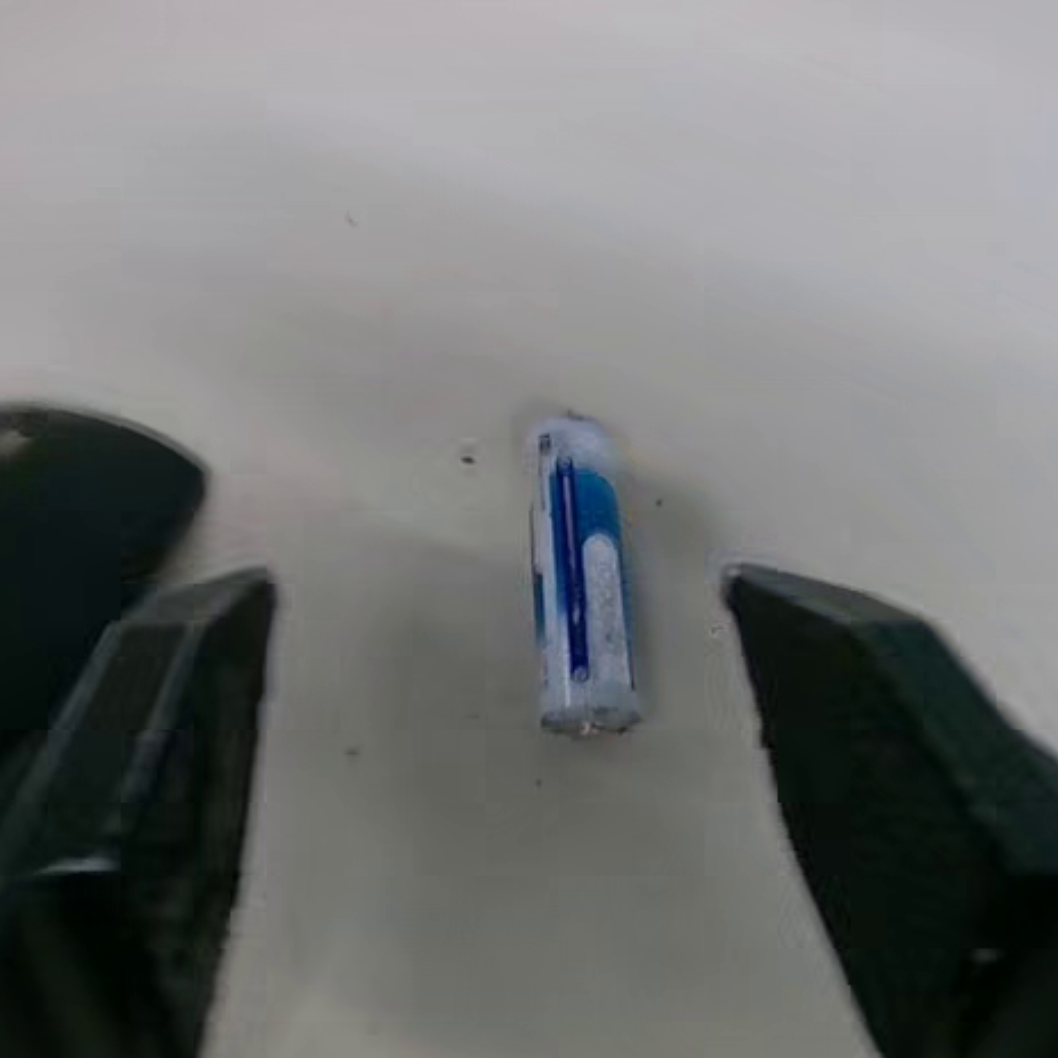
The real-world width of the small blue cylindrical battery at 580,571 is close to 13 millimeters.
